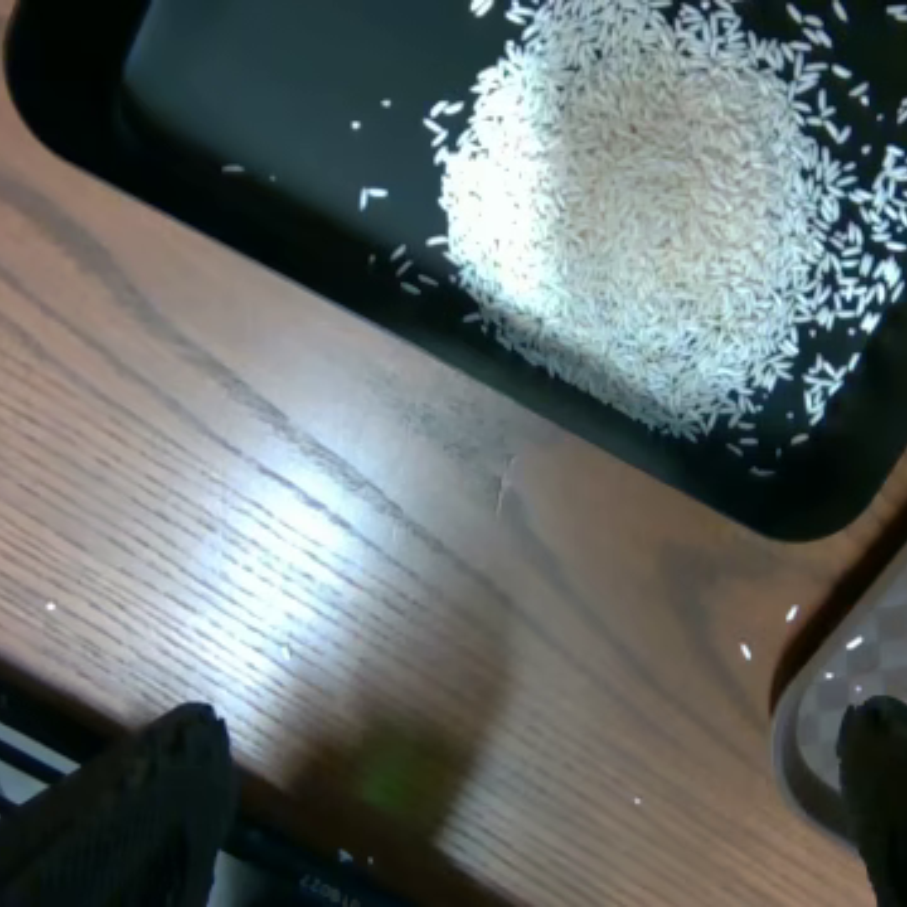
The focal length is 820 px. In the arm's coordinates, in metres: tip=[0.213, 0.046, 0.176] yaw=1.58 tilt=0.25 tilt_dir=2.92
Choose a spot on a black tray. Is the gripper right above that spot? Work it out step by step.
Black tray: pixel (240, 84)
Going straight down, the gripper lands at: (496, 433)
Offset right in the picture ≈ -0.079 m
Offset up in the picture ≈ 0.110 m
Picture right, in the arm's axes = (cos(yaw), sin(yaw)) = (cos(1.58), sin(1.58)) = (-0.009, 1.000)
Picture up, in the arm's axes = (-sin(yaw), cos(yaw)) = (-1.000, -0.009)
Move = offset right * picture right + offset up * picture up = -0.079 * (-0.009, 1.000) + 0.110 * (-1.000, -0.009) = (-0.109, -0.080) m
New position = tip + move = (0.213, 0.046) + (-0.109, -0.080) = (0.104, -0.034) m
Distance to move = sqrt((-0.109)^2 + (-0.080)^2) = 0.135 m
Lined up (within 0.02 m)? 0.135 >= 0.02, so no
